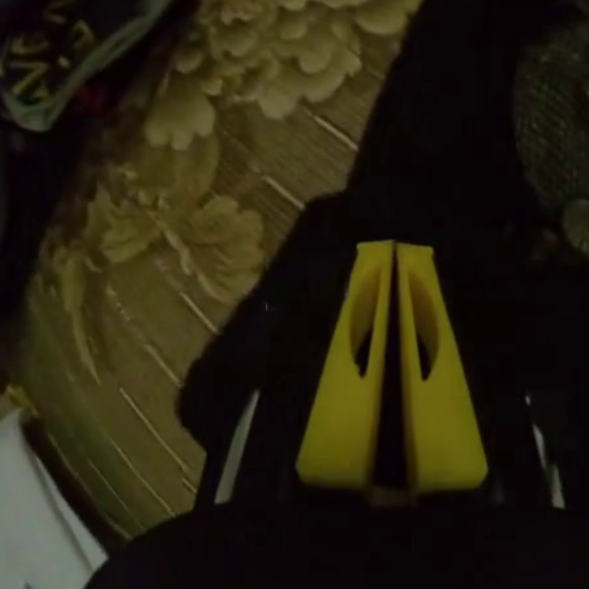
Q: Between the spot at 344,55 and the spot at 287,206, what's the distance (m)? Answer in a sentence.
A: The vector from the spot at 344,55 to the spot at 287,206 has a length of 0.147 m.
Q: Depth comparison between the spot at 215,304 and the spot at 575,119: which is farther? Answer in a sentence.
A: Between the spot at 215,304 and the spot at 575,119, the object deeper in the scene is the spot at 215,304.
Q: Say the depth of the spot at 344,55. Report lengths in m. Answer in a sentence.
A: Seen from the camera, the spot at 344,55 lies at a depth of 0.286 m.
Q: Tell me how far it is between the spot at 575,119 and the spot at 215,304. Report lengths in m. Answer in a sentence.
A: The spot at 575,119 and the spot at 215,304 are 0.330 m apart.
